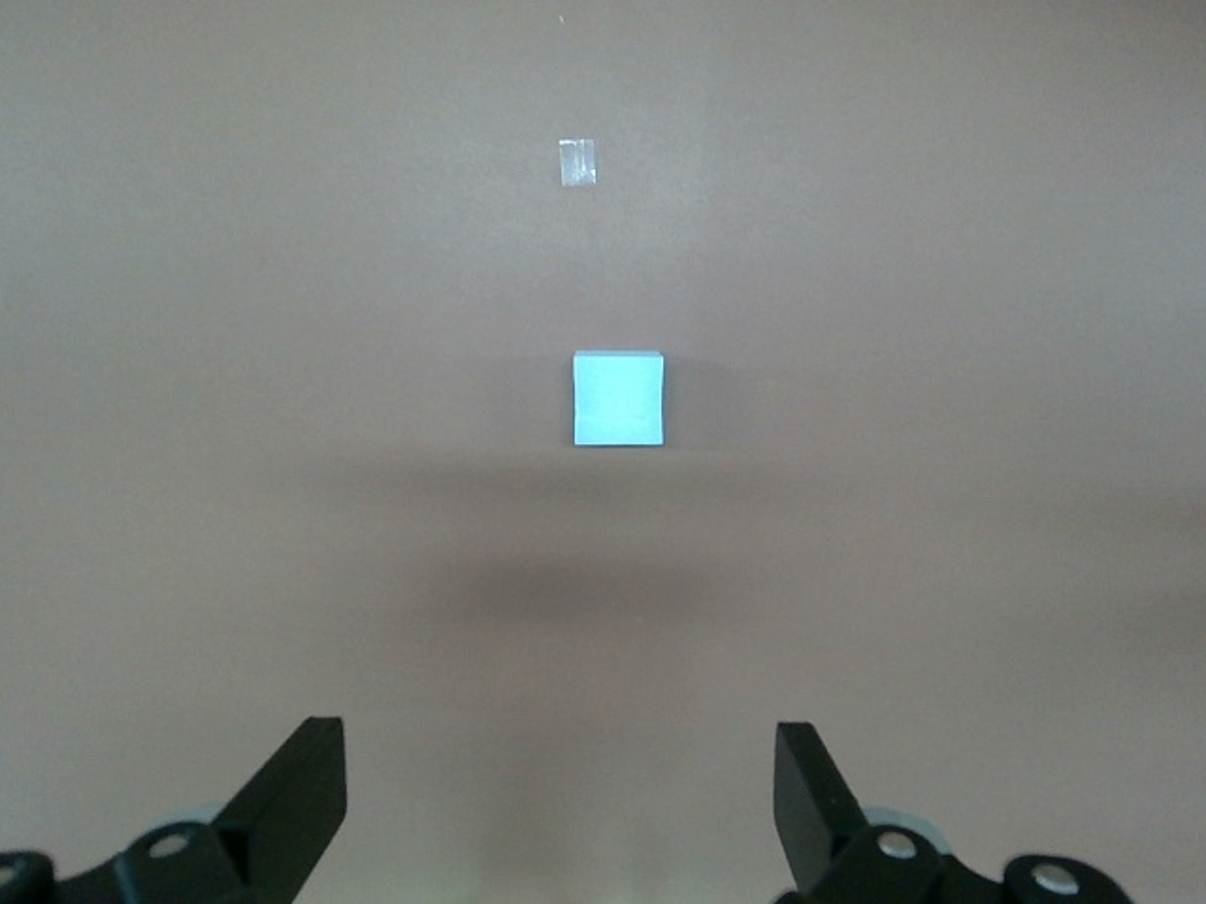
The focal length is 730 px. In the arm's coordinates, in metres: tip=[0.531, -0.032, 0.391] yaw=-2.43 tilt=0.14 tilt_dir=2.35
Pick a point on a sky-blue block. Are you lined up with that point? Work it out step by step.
Sky-blue block: pixel (617, 385)
Where the gripper would land: (588, 433)
Error right in the image ≈ 0.021 m
Error up in the image ≈ 0.033 m
Image right, in the arm's axes = (cos(yaw), sin(yaw)) = (cos(-2.43), sin(-2.43)) = (-0.757, -0.653)
Image up, in the arm's axes = (-sin(yaw), cos(yaw)) = (0.653, -0.757)
Move = error right · image right + error up · image up = 0.021 · (-0.757, -0.653) + 0.033 · (0.653, -0.757) = (0.006, -0.039) m
Goal = tip + move = (0.531, -0.032) + (0.006, -0.039) = (0.537, -0.071) m
Length of the move = √(0.006² + (-0.039)²) = 0.039 m
Lined up (within 0.02 m)? 0.039 ≥ 0.02, so no
